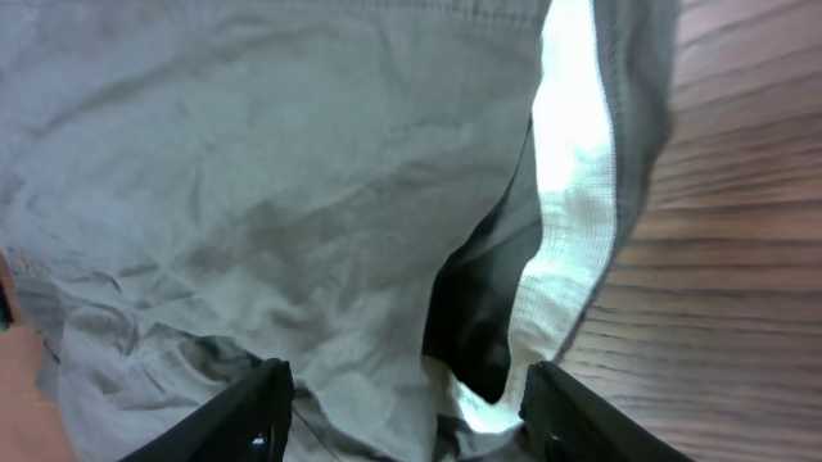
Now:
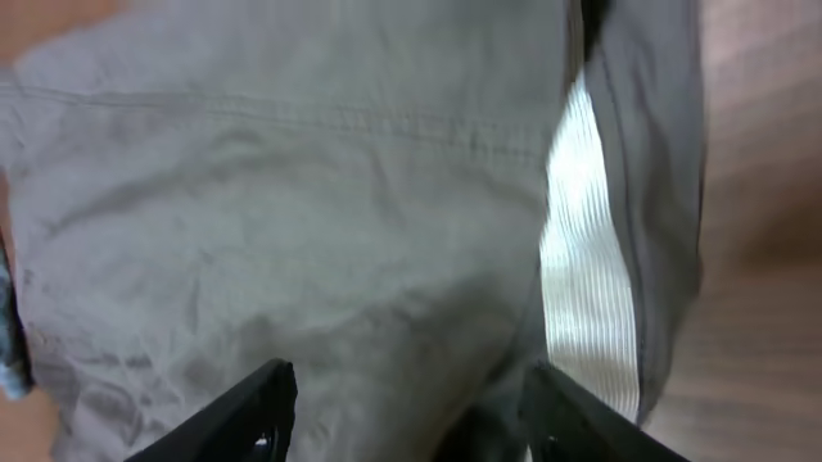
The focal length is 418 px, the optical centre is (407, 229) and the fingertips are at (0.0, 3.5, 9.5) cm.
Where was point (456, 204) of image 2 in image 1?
[458, 70]
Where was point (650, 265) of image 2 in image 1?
[632, 106]
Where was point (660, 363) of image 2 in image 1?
[637, 198]
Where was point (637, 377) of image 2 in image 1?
[614, 213]
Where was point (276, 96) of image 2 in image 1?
out of view
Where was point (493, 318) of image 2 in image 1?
[488, 176]
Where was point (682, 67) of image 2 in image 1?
out of view
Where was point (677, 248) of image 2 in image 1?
[652, 92]
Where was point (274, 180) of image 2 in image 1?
[280, 58]
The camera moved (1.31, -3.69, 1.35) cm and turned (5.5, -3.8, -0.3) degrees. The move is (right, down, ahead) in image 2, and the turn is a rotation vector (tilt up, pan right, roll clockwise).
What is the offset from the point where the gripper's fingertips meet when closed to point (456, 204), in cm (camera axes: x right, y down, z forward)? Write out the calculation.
In image 1: (458, 70)
Lens distortion: small
Corrected for the turn = (458, 70) rotated by (-5.5, 3.8, 0.3) degrees = (485, 113)
Shift in y = 113 - 204 = -91 px
Pixels from centre = 113 - 229 = -116 px
Depth = (focal length × move down - pixels from centre × move ahead) / shift = (418 × (-3.69) - (-116) × 1.35) / (-91) = (-1542.42 - (-156.6)) / (-91) = -1385.82 / (-91) = 15.2 cm
Right of the camera = (x - centre x) × depth / focal length = (456 - 407) × 15.2 / 418 = 1.8 cm
Down from the camera = (y - centre y) × depth / focal length = (204 - 229) × 15.2 / 418 = -0.9 cm
Offset = (right, down, depth) - fingertips = (1.8, -0.9, 15.2) - (0.0, 3.5, 9.5) = (1.8, -4.4, 5.7) cm
Is that point where the fingertips would close? no
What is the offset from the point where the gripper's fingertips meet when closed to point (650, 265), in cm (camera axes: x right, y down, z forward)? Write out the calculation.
In image 1: (632, 106)
Lens distortion: small
Corrected for the turn = (632, 106) rotated by (-5.5, 3.8, 0.3) degrees = (664, 146)
Shift in y = 146 - 265 = -119 px
Pixels from centre = 146 - 229 = -83 px
Depth = (focal length × move down - pixels from centre × move ahead) / shift = (418 × (-3.69) - (-83) × 1.35) / (-119) = (-1542.42 - (-112.05)) / (-119) = -1430.37 / (-119) = 12.0 cm
Right of the camera = (x - centre x) × depth / focal length = (650 - 407) × 12.0 / 418 = 7.0 cm
Down from the camera = (y - centre y) × depth / focal length = (265 - 229) × 12.0 / 418 = 1.0 cm
Offset = (right, down, depth) - fingertips = (7.0, 1.0, 12.0) - (0.0, 3.5, 9.5) = (7.0, -2.5, 2.5) cm
Is that point where the fingertips would close? no
